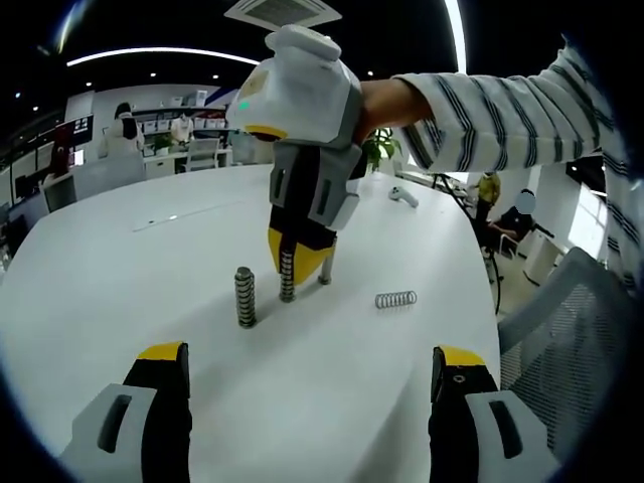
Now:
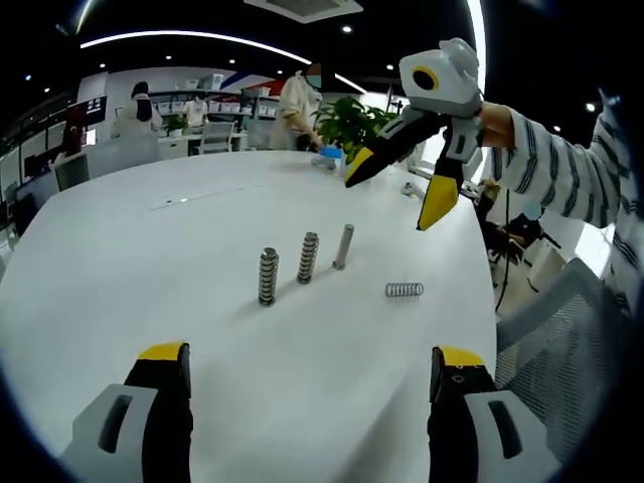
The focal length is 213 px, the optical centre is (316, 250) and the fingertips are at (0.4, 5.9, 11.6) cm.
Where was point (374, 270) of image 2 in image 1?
[363, 281]
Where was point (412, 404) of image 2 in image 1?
[415, 407]
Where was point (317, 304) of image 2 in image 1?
[302, 323]
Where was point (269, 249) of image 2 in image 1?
[243, 268]
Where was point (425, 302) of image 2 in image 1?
[419, 308]
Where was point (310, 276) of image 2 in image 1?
[293, 294]
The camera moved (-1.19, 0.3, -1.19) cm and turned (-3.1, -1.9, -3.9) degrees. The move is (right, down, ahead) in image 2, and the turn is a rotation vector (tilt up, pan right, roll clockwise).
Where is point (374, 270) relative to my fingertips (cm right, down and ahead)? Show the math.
Same point in image 1: (363, 281)
Lens distortion: small
Corrected for the turn = (363, 281) rotated by (3.1, 1.9, 3.9) degrees = (368, 273)
Shift in x = 368 - 374 = -6 px, too small to triangulate
Depth: about 28.0 cm
Right of the camera: about 7.9 cm
Down from the camera: about 2.6 cm
From the fingertips = (right, down, depth) - fingertips = (7.9, 2.6, 28.0) - (0.4, 5.9, 11.6) = (7.5, -3.3, 16.4) cm
Would closing now pinch that exact spot? no
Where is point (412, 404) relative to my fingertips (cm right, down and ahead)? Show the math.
Same point in image 1: (415, 407)
Lens distortion: too large to triangulate
Depth: about 12.5 cm
Right of the camera: about 7.7 cm
Down from the camera: about 12.3 cm
From the fingertips = (right, down, depth) - fingertips = (7.7, 12.3, 12.5) - (0.4, 5.9, 11.6) = (7.3, 6.4, 0.9) cm
Would closing now pinch that exact spot? no
